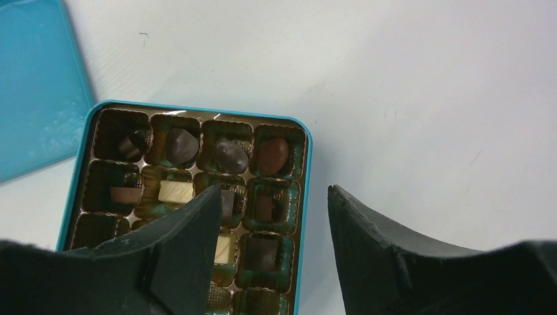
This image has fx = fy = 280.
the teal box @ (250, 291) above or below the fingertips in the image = below
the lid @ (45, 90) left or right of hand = left
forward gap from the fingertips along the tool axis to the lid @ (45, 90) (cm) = 15.4
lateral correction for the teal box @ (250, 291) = left
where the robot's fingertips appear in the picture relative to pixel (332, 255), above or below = above
